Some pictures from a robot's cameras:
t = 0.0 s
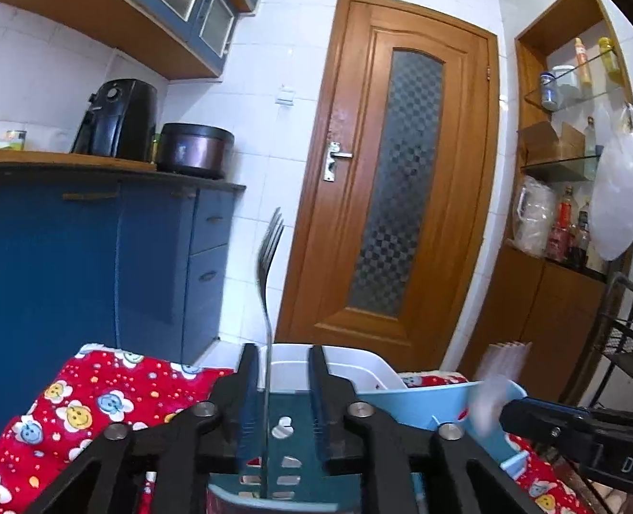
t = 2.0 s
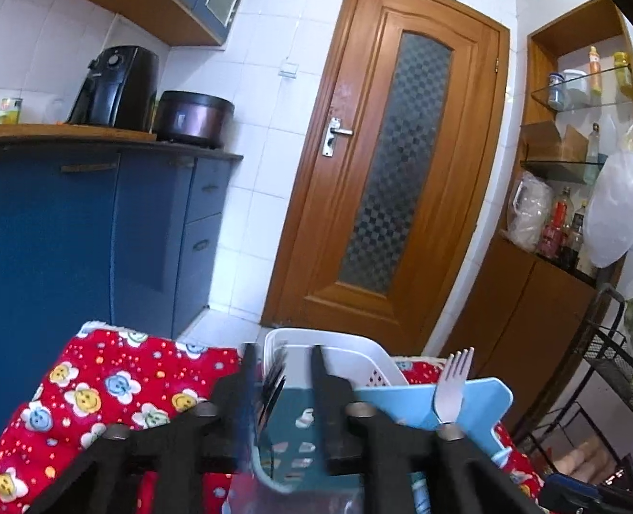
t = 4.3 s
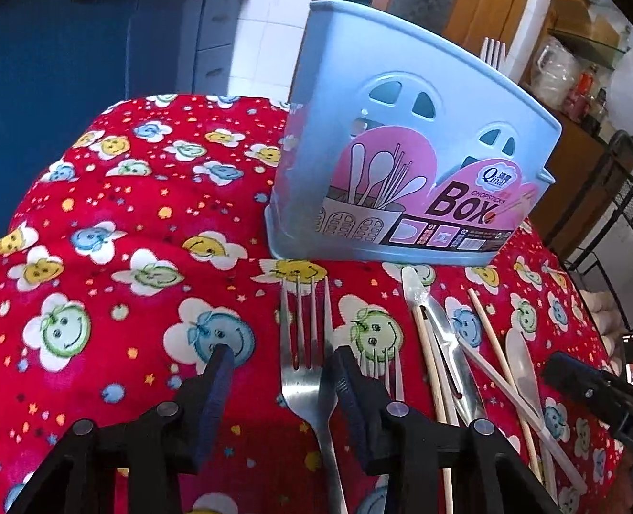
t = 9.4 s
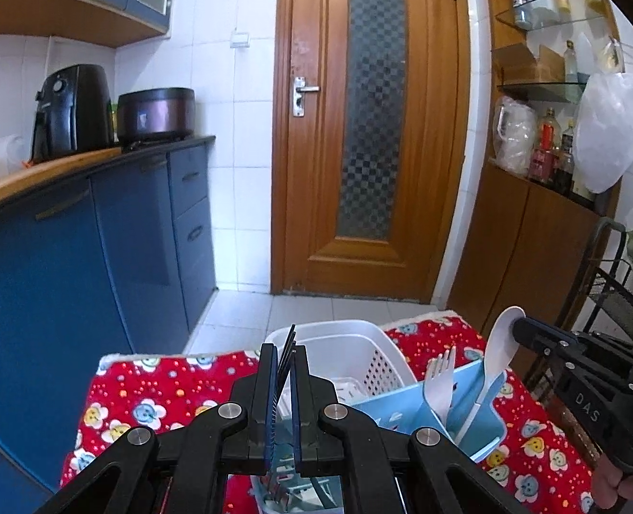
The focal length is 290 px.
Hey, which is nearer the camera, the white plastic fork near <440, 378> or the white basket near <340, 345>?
The white plastic fork.
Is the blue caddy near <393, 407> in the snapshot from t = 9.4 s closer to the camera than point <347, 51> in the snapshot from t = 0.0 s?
Yes.
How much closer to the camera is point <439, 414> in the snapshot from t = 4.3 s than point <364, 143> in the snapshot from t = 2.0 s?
43.5 inches.
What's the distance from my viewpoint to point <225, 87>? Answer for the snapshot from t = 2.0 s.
45.9 inches.
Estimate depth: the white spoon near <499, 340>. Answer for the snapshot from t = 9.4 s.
7.3 inches.
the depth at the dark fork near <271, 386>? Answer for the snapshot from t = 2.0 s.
4.3 inches.
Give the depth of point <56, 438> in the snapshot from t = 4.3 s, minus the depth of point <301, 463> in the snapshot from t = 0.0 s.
-2.6 inches.
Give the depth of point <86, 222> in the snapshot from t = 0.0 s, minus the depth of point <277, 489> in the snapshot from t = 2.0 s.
14.3 inches.
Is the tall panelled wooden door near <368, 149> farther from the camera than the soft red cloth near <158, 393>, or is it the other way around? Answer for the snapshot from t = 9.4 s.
The tall panelled wooden door.
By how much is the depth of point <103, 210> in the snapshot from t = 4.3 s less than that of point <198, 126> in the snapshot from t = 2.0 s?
30.8 inches.
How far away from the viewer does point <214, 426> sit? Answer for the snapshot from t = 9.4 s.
2.5 inches.
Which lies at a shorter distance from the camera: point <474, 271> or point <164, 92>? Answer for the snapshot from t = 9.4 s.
Point <164, 92>.
